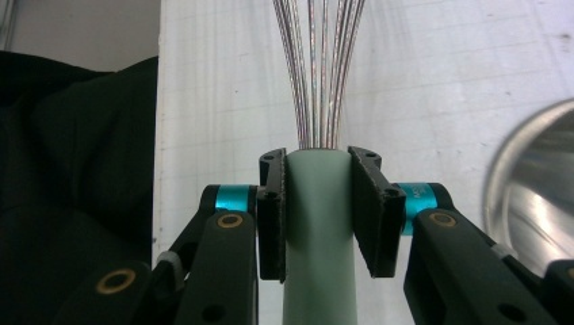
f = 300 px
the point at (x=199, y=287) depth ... 4.9 centimeters.
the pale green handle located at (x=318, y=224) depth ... 8.4 centimeters.
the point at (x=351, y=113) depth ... 17.9 centimeters.
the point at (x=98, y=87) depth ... 33.5 centimeters.
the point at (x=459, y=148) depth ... 16.7 centimeters.
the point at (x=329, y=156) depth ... 9.0 centimeters.
